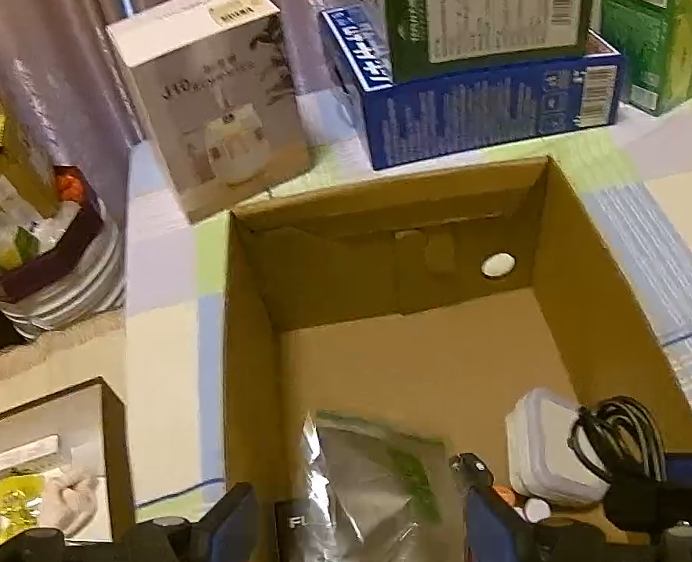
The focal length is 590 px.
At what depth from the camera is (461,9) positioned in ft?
1.507

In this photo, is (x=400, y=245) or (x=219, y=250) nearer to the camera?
(x=400, y=245)

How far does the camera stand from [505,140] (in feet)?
1.881

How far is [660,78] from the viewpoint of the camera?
55.8 centimetres

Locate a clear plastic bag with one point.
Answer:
(373,509)

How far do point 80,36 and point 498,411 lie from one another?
4.542ft

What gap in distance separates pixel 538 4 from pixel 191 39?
0.299 metres

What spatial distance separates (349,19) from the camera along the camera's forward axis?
1.955ft

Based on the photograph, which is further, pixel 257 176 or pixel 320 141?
pixel 320 141

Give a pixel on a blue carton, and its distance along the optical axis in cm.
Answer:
(490, 102), 53.4 cm

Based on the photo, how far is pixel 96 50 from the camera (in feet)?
4.327

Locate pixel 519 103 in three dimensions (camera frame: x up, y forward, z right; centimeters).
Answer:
(17.8, 54.2, 16.7)

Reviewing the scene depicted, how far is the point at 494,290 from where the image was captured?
44.1 centimetres

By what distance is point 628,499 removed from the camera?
0.173 meters

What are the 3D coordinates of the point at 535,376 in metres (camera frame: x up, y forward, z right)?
(-0.066, 0.395, 0.134)

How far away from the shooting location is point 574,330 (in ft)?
1.210

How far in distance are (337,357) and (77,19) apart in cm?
127.9

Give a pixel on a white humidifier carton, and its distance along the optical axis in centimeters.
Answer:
(216, 94), 47.4 centimeters

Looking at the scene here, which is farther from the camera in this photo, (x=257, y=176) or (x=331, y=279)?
(x=257, y=176)

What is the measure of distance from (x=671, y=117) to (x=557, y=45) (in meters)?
0.200

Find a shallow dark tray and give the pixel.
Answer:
[28,477]

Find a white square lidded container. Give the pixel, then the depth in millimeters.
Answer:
(545, 454), 303 millimeters
